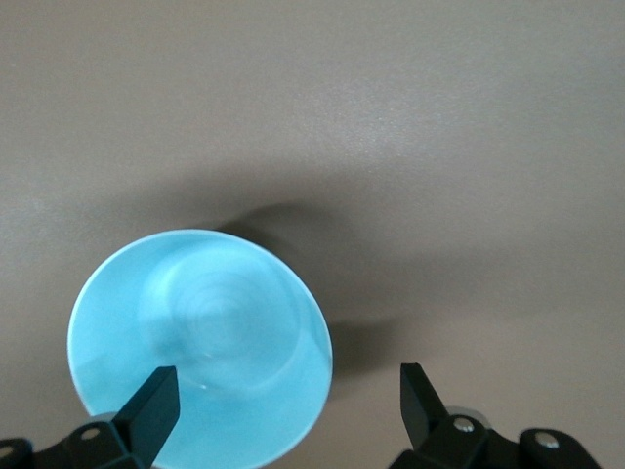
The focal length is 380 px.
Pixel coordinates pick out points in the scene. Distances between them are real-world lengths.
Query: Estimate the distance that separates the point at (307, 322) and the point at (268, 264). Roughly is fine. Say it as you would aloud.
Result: Four centimetres.
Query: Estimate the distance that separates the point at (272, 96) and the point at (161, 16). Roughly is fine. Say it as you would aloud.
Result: Seven centimetres.
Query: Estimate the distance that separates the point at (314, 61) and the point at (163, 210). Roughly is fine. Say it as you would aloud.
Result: Eleven centimetres.
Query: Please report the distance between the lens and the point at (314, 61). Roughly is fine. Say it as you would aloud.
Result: Nineteen centimetres.
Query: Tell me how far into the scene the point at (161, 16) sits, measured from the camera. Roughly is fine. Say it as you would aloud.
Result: Nineteen centimetres.
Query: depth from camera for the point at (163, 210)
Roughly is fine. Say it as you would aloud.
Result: Twenty centimetres.
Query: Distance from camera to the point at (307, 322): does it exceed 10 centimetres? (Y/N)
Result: Y.
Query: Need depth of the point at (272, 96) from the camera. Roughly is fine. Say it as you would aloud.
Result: Nineteen centimetres.
